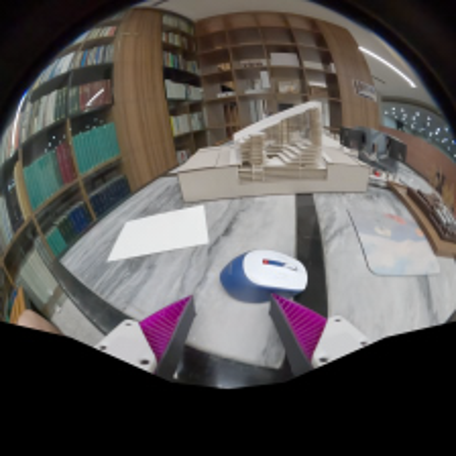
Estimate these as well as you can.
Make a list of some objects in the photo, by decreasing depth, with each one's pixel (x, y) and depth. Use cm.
1. wooden bookshelf: [190, 141], 222.9 cm
2. computer monitor: [351, 139], 55.5 cm
3. architectural building model: [288, 151], 43.0 cm
4. white paper sheet: [186, 229], 35.0 cm
5. blue and white mouse: [251, 277], 18.3 cm

